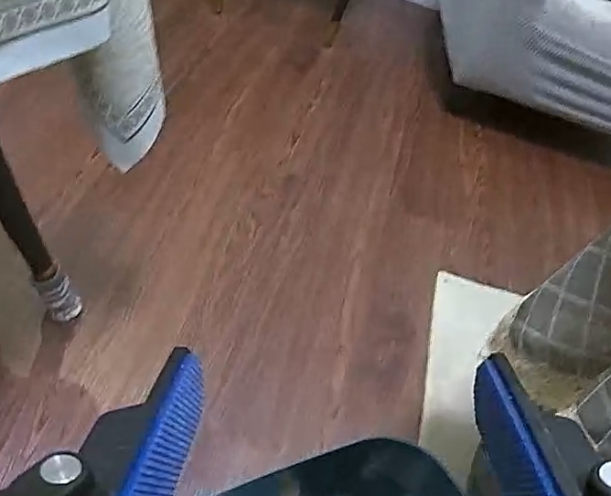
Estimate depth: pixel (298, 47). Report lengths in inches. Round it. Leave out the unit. 50
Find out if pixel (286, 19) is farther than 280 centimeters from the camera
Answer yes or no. no
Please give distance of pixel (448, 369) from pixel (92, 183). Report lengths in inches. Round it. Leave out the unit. 25
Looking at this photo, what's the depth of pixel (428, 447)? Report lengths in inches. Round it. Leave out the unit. 27
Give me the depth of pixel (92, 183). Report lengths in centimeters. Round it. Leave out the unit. 87
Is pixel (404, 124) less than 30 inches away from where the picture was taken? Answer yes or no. no
